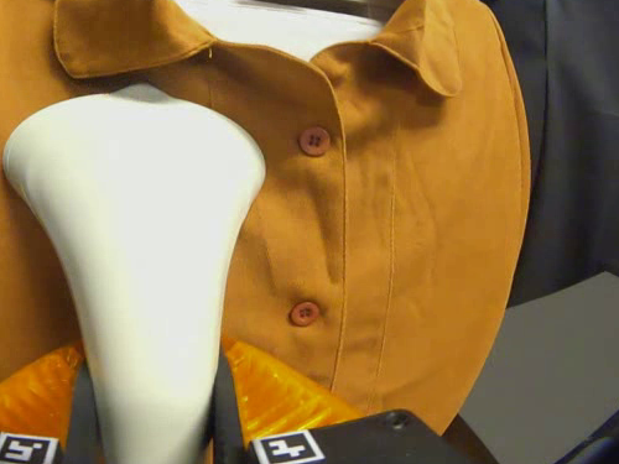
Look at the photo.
Q: Which is closer to where the photo was taken from, the spot at (x=290, y=448) or the orange-brown buttoned jacket at (x=410, y=199)?
A: The spot at (x=290, y=448).
Q: Give me the range from the camera to the spot at (x=463, y=57).
A: 23.6 centimeters.
Q: In this picture, how far from the camera is the spot at (x=466, y=178)?
A: 24.2 centimeters.
Q: Guess how far the spot at (x=362, y=38) is from the lens.
A: 19.5 centimeters.
